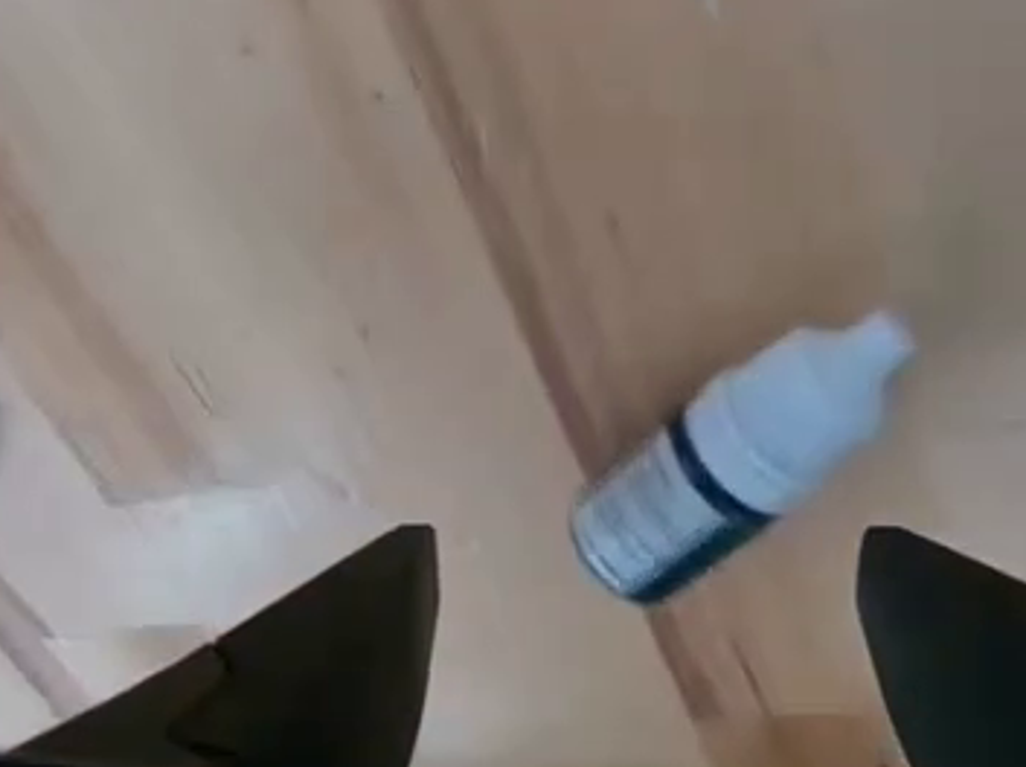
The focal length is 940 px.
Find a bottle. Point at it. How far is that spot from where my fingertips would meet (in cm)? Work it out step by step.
Where the fingertips would meet: pixel (656, 576), depth: about 11.0 cm
Bottle: pixel (783, 414), depth: about 12.1 cm
Ahead = object depth - fingertip depth = 12.1 - 11.0 = 1.1 cm
Right of the fingertips: about 1.7 cm
Down from the fingertips: about -1.9 cm
Straight-line distance = sqrt(ahead^2 + right^2 + down^2) = sqrt(1.1^2 + 1.7^2 + (-1.9)^2) = 2.8 cm
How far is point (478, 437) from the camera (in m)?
0.144
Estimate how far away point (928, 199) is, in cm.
10.8
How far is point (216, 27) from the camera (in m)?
0.118
